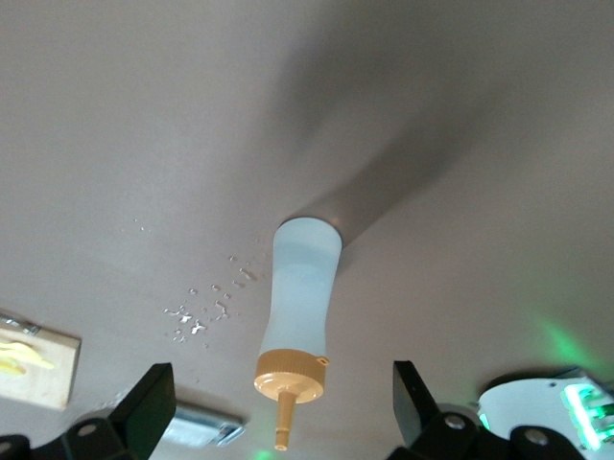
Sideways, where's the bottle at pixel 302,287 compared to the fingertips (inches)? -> Best guess: 0.3 in right.
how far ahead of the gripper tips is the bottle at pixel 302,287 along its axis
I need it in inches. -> About 6.2 in, forward only.
